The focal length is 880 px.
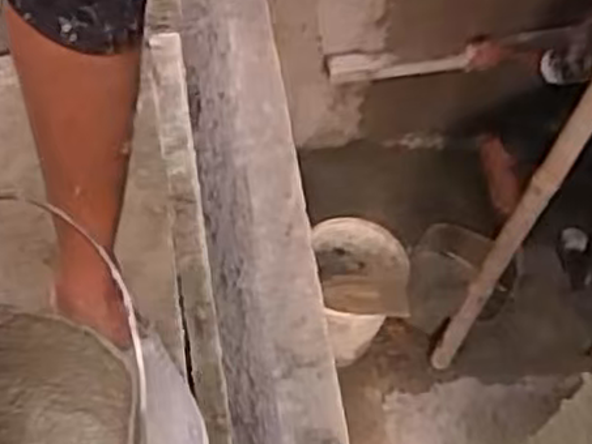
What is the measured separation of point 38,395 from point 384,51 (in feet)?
6.357

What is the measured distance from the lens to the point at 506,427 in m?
2.524

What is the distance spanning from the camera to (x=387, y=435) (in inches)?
96.00

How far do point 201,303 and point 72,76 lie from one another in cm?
53.1

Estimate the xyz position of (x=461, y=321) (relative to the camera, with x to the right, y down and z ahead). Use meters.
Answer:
(0.438, 0.277, 2.480)

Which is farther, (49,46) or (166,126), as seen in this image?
(166,126)

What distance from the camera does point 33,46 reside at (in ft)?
2.146

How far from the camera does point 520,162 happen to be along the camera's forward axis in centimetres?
265.3

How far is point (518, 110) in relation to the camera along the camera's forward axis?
2642 millimetres

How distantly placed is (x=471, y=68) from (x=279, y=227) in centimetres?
102.4

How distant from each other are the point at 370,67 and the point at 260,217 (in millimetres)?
923

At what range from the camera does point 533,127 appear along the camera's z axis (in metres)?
2.602

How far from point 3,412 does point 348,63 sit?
1963mm

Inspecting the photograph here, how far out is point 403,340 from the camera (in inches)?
102.72

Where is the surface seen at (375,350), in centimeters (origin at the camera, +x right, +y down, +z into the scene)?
(22.5, 38.0, 262.0)

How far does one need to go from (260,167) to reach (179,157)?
0.726 meters

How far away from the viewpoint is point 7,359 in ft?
2.297

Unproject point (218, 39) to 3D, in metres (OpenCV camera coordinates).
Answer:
(-0.184, -0.416, 2.070)

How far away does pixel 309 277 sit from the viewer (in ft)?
5.530
